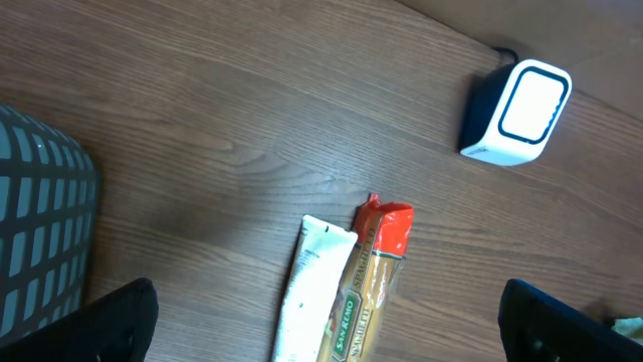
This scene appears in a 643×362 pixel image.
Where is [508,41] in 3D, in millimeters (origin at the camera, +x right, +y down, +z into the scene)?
(258, -196, 450)

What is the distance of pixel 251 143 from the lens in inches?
15.45

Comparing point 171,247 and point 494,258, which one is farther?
point 494,258

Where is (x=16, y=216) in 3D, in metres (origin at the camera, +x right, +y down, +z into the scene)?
(-0.195, 0.022, 0.205)

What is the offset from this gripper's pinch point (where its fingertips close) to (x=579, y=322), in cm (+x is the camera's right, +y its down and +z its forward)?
(5.2, -0.6, -3.1)

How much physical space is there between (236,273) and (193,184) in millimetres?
116

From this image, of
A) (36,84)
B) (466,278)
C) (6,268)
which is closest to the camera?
(6,268)

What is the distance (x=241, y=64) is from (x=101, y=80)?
15.3cm

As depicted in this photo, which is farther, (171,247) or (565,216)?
(565,216)

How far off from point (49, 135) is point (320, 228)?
10.85 inches

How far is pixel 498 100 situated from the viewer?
0.388 meters

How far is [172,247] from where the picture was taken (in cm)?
37.2

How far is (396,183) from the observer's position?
43.5 centimetres

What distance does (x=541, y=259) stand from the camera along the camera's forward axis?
49.0 cm

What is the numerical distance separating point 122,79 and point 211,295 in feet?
0.868

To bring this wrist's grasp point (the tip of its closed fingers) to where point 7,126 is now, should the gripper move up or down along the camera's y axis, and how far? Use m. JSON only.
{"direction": "up", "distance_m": 0.069}

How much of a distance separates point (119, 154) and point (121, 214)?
6.7cm

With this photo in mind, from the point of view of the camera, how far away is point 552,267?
0.495 m

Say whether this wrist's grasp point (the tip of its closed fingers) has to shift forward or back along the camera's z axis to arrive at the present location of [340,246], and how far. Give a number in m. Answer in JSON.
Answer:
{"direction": "forward", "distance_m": 0.284}

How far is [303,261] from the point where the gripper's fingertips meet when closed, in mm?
292

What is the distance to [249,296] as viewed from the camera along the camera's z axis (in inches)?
15.45

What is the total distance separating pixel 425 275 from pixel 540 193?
0.728 feet

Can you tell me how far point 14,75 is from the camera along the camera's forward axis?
337 mm

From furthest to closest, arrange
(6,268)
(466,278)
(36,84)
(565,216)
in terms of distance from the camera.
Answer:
1. (565,216)
2. (466,278)
3. (36,84)
4. (6,268)

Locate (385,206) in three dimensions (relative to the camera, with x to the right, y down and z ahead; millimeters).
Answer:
(79, 31, 420)

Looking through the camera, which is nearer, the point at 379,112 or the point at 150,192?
the point at 150,192

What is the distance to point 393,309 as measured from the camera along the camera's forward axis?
1.427 ft
